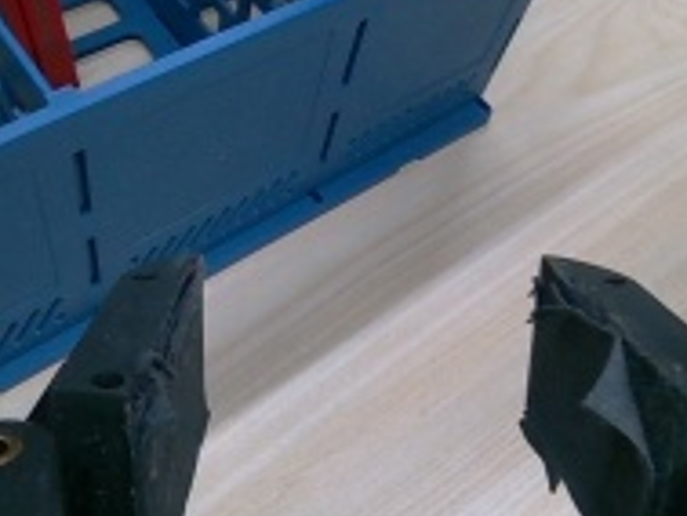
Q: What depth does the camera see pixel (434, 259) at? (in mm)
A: 272
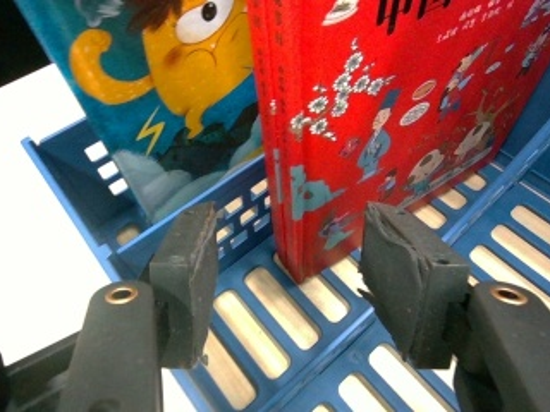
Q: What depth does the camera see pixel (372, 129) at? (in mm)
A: 158
